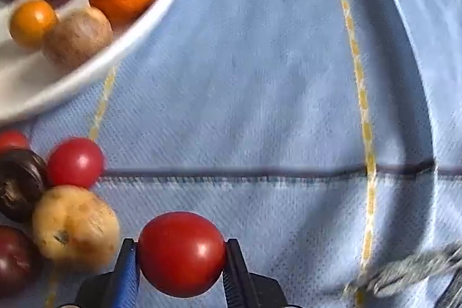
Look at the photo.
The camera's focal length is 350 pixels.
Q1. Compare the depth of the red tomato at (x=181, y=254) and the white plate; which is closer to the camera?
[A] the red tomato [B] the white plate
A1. A

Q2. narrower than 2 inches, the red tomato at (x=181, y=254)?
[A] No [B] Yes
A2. B

